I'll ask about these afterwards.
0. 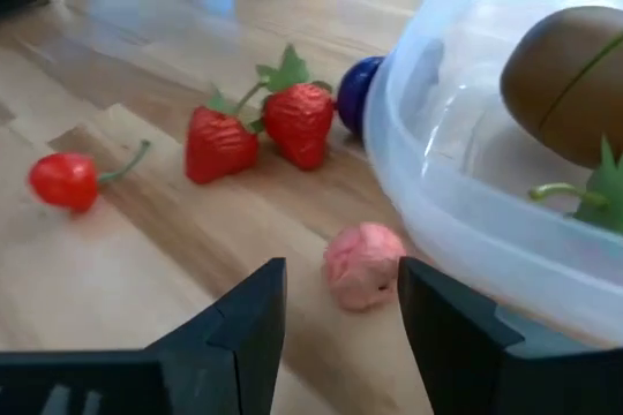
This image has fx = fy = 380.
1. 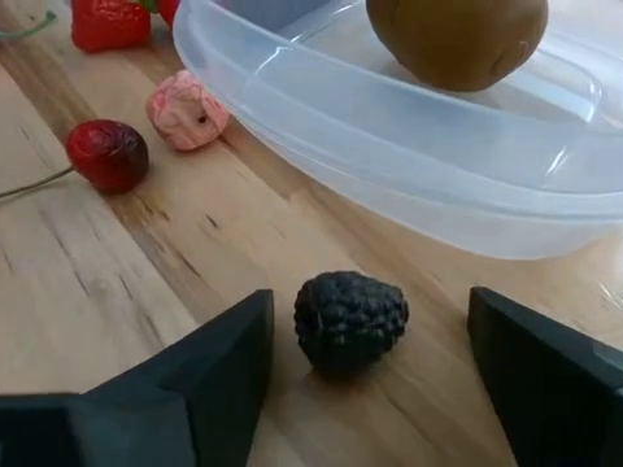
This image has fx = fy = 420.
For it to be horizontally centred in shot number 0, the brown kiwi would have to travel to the left.
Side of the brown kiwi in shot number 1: right.
